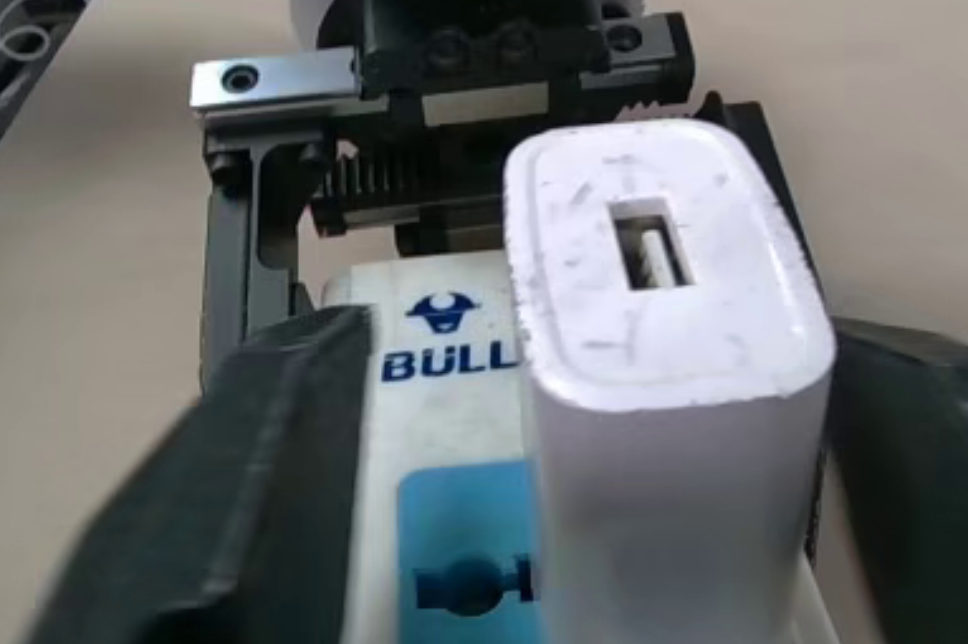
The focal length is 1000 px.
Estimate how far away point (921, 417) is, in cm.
8.0
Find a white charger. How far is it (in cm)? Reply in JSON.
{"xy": [660, 397], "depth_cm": 7.6}
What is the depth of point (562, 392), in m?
0.077
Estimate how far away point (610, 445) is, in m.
0.077
